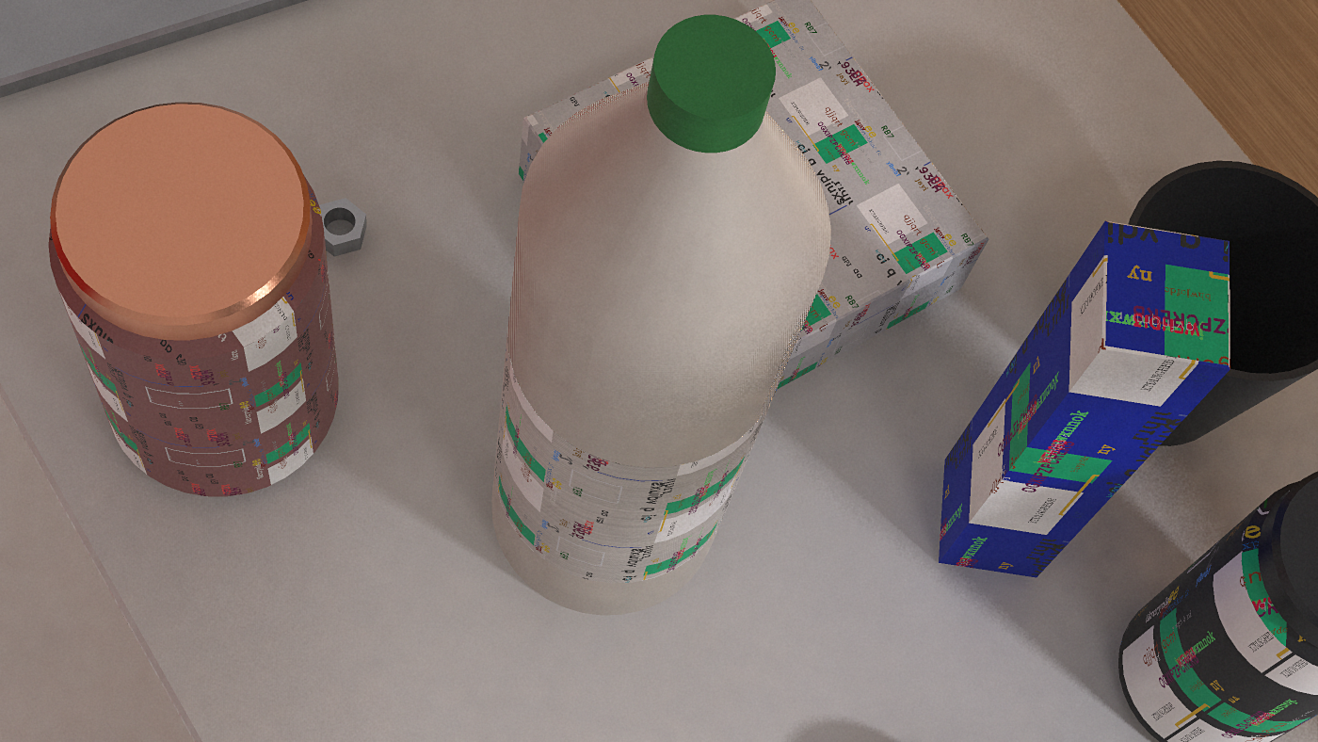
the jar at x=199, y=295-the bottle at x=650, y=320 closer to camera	The bottle.
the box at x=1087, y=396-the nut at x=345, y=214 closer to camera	The box.
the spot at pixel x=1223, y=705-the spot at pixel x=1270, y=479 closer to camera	The spot at pixel x=1223, y=705.
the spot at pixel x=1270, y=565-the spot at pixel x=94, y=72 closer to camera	The spot at pixel x=1270, y=565.
